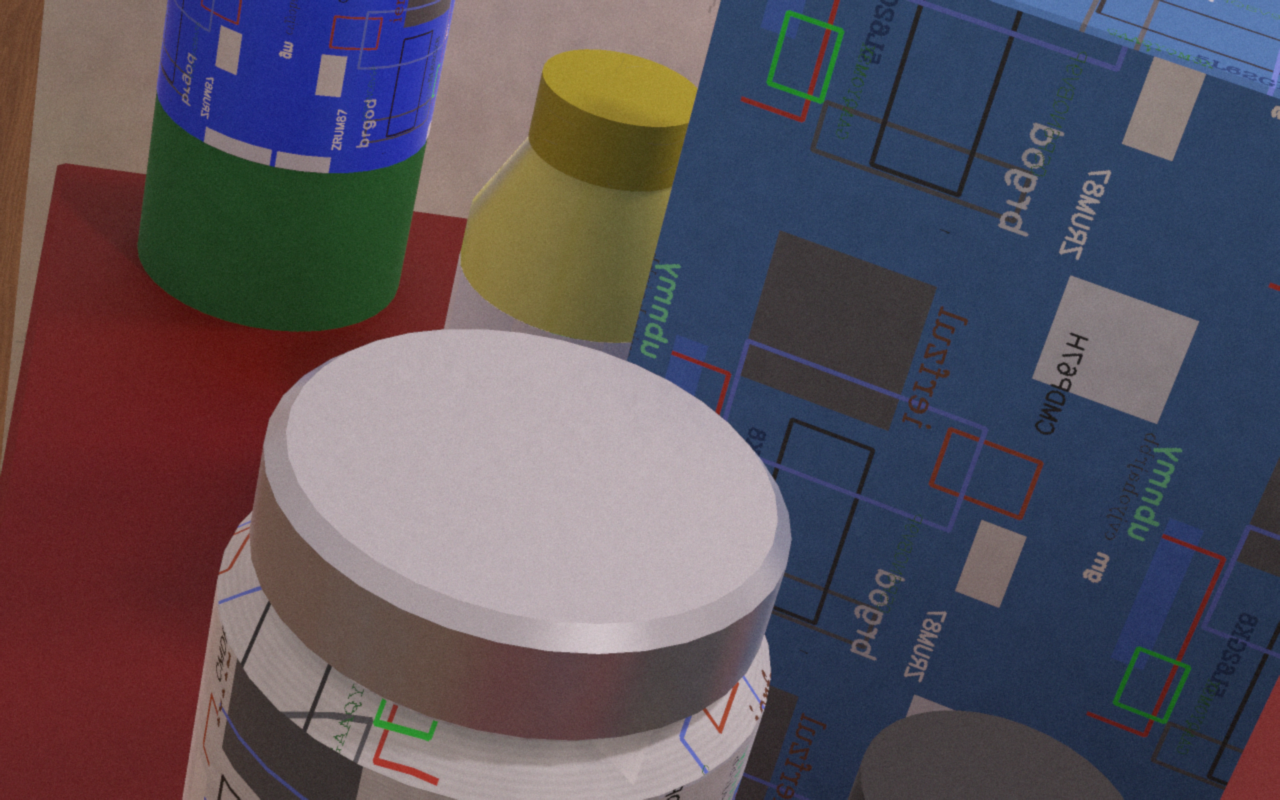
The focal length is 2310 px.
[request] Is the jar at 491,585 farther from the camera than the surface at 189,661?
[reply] No
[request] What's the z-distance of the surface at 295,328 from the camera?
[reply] 50.9cm
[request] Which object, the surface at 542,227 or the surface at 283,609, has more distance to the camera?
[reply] The surface at 542,227
